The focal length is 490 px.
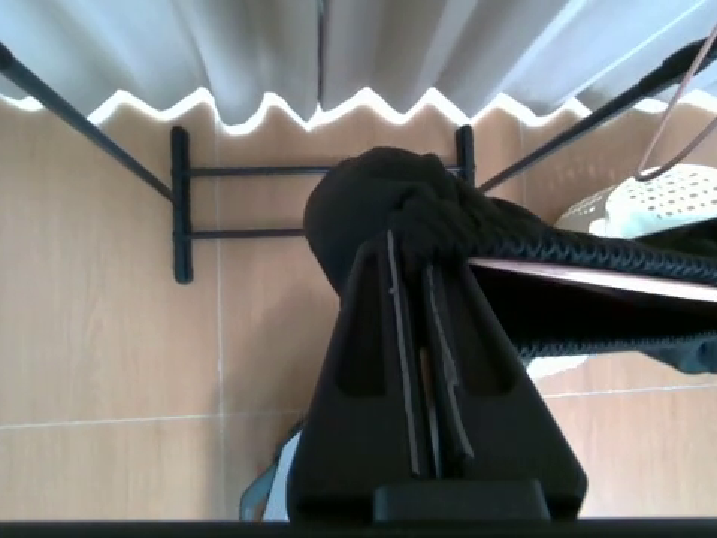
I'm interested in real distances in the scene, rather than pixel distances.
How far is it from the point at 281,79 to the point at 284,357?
67.1 cm

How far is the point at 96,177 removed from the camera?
125.9 cm

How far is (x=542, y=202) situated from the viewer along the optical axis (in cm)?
131.5

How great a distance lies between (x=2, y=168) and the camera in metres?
1.235

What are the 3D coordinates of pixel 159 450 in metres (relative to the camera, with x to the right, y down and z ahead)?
(-0.508, 0.463, 1.252)

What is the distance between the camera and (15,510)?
1195 millimetres

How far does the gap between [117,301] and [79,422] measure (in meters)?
0.317

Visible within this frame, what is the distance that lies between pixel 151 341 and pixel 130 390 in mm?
132

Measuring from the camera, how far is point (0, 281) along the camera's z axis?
1220 millimetres

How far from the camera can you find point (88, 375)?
48.43 inches

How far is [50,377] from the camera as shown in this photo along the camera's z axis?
1225 millimetres

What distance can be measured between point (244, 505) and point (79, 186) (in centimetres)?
88.1

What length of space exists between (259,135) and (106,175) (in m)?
0.405

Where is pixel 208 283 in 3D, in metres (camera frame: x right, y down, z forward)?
(-0.385, 0.035, 1.264)

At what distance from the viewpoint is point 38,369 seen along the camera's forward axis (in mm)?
1222

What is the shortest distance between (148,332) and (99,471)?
37.0cm

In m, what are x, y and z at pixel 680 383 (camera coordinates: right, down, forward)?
(0.903, 0.320, 1.336)

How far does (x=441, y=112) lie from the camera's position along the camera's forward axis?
4.351ft
